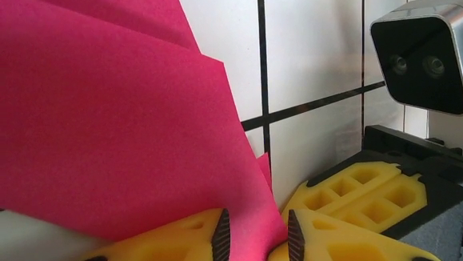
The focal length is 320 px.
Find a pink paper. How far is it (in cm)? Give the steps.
Pixel: (125, 142)
Opposite edges: (104, 237), (165, 42)
Size in pixels = sqrt((165 - 104)**2 + (237 - 42)**2) = 204 px
Real size ~ 4.8 cm
Depth = focal length * real size / size in pixels = 320 * 4.8 / 204 = 7.5 cm
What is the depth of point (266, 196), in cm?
11.0
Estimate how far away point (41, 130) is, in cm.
6.0
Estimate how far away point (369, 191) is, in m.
0.122
